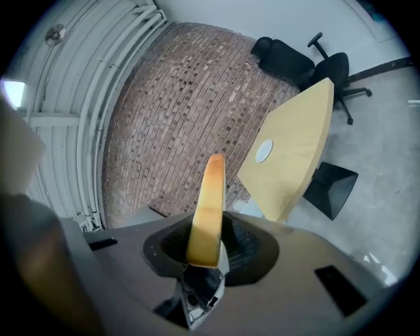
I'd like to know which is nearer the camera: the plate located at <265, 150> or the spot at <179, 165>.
That would be the plate located at <265, 150>.
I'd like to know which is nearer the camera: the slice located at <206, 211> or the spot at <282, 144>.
That would be the slice located at <206, 211>.
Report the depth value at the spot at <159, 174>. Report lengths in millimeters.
It's roughly 1149 millimeters from the lens.
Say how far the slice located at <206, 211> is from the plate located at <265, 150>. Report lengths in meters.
Somewhere around 0.573 meters.
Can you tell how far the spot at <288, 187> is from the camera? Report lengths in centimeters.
Somewhere near 28.2 centimeters.
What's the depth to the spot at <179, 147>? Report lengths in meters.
Roughly 1.060 meters.
